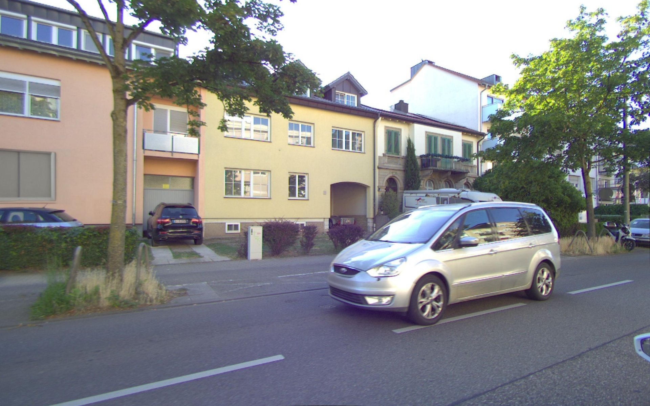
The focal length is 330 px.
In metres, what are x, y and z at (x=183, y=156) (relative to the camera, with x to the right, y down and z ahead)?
(-7.34, -2.38, 17.03)

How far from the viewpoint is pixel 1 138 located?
13.2m

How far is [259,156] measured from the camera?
18.5 m

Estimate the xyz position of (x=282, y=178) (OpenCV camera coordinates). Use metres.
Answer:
(-2.60, -1.47, 19.18)

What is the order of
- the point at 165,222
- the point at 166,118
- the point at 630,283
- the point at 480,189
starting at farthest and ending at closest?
the point at 480,189 > the point at 166,118 > the point at 165,222 > the point at 630,283

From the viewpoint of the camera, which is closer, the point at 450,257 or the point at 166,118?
the point at 450,257

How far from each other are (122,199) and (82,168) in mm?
10978

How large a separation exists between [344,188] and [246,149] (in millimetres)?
9504

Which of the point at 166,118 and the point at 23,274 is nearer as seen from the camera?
the point at 23,274

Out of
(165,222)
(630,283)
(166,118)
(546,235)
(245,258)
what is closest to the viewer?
(546,235)

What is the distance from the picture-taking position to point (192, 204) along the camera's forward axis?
17956 millimetres

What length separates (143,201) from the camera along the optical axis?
1694 cm

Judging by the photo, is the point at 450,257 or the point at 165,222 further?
the point at 165,222

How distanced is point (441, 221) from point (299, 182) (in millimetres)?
13650

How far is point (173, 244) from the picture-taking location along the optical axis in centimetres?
1306

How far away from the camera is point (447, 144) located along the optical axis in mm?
25643

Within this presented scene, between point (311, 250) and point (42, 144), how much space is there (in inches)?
473

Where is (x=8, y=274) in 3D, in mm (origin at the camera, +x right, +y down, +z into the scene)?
(-7193, 1493, 7512)

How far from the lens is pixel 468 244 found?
518cm

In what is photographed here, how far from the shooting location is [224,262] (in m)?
9.61

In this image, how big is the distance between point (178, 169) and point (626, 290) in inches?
703

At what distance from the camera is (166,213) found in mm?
12576

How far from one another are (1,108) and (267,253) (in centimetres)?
1232
